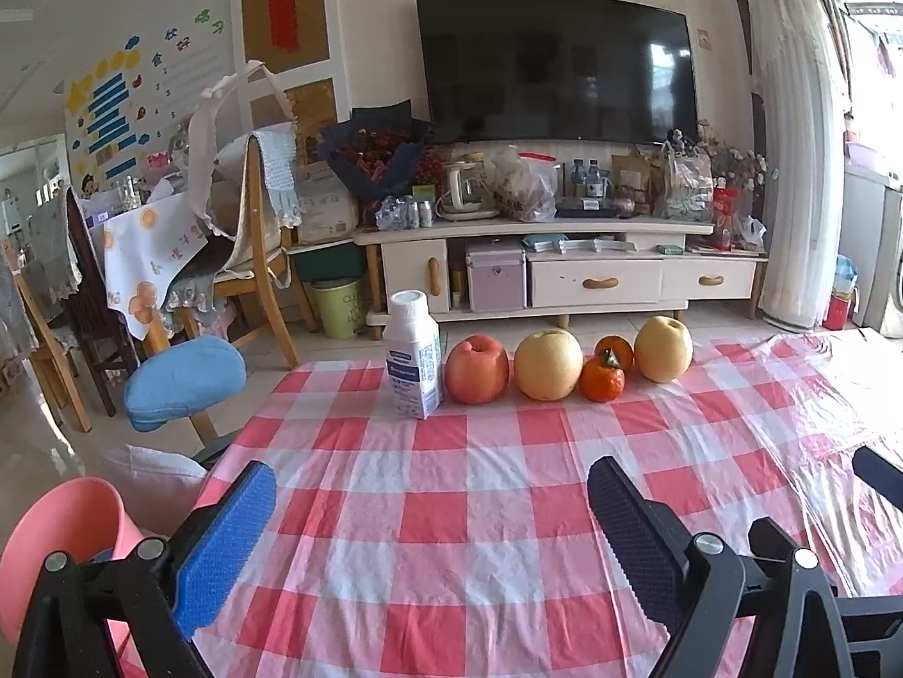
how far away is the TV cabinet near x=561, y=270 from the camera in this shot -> 140.0 centimetres
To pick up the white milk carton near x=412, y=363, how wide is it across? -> 5.7 centimetres
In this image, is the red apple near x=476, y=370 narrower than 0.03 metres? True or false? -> false
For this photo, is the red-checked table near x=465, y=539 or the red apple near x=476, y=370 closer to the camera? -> the red-checked table
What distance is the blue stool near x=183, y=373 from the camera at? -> 62.9 centimetres
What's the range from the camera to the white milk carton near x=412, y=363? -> 39.8 centimetres
